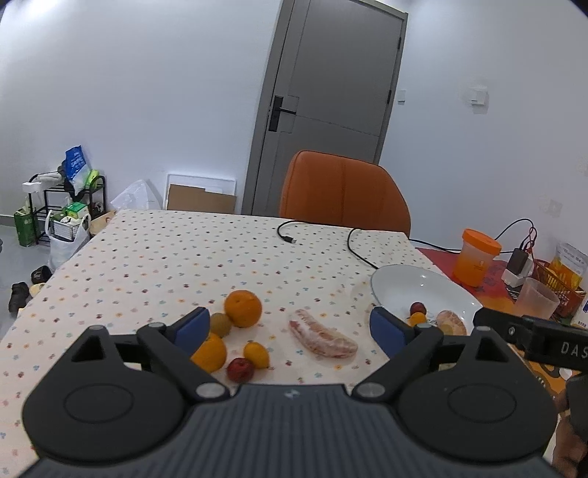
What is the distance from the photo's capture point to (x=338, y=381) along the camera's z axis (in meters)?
0.242

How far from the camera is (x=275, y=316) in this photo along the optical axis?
321mm

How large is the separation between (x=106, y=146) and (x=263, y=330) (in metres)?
1.798

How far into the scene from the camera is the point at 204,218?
54.6 centimetres

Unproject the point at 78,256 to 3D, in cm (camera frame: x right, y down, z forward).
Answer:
(-32.6, 1.6, 32.1)

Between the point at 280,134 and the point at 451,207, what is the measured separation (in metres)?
1.089

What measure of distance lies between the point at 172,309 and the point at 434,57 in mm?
1721

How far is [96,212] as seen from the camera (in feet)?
4.744

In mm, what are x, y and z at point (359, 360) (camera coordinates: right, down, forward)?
(73, 125, 274)

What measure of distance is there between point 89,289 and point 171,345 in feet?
0.958

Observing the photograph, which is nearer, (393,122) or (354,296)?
(354,296)

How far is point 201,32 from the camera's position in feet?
4.031

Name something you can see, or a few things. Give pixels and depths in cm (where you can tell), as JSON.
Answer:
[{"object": "orange chair", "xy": [344, 195], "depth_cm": 82.4}, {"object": "black cable", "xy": [348, 242]}, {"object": "kiwi", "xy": [219, 324], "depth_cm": 26.3}, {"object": "red fruit", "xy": [240, 370], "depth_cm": 21.7}, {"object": "peeled pomelo segment", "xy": [322, 338], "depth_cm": 27.1}, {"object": "small yellow-orange fruit", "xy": [256, 354], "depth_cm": 23.8}]

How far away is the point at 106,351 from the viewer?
66mm

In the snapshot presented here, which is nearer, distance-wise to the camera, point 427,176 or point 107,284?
point 107,284

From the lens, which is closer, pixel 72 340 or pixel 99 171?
pixel 72 340

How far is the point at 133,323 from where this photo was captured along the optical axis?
0.823 feet

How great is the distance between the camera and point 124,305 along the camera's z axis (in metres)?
0.270
